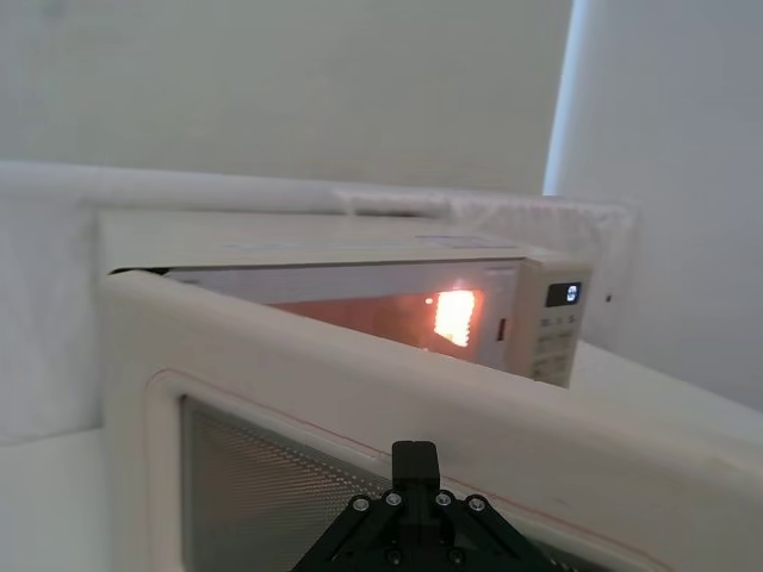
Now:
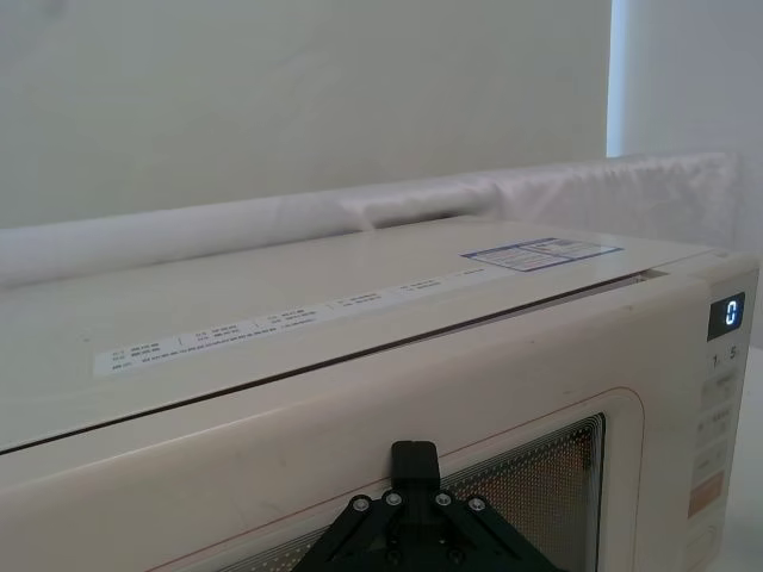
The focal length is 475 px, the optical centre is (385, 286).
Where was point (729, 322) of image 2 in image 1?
[569, 299]
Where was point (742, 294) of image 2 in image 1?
[579, 283]
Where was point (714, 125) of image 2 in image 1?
[623, 186]
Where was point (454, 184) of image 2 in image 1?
[418, 193]
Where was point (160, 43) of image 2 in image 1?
[218, 50]
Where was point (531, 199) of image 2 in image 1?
[473, 215]
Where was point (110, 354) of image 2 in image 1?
[212, 245]
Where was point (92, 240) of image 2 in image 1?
[157, 185]
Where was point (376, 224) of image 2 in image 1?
[357, 212]
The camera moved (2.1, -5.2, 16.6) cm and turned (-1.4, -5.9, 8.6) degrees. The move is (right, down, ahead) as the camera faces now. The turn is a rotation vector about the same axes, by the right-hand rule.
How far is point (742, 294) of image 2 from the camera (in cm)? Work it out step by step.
Match in image 1: (579, 283)
Lens distortion: small
With the camera's turn undone = (579, 283) rotated by (1.4, 5.9, -8.6) degrees = (635, 237)
Parallax in x = 635 - 742 = -107 px
Pixels from centre = 635 - 385 = 250 px
Depth = (focal length * move right - pixels from centre * move ahead) / parallax = (475 * 2.1 - 250 * 16.6) / (-107) = (997.5 - 4150) / (-107) = -3152.5 / (-107) = 29.5 cm
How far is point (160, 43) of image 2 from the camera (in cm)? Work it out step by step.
Match in image 1: (218, 50)
Lens distortion: small
With the camera's turn undone = (218, 50) rotated by (1.4, 5.9, -8.6) degrees = (236, 67)
Parallax in x = 236 - 160 = 76 px
Pixels from centre = 236 - 385 = -149 px
Depth = (focal length * move right - pixels from centre * move ahead) / parallax = (475 * 2.1 - (-149) * 16.6) / 76 = (997.5 - (-2473.4)) / 76 = 3470.9 / 76 = 45.7 cm
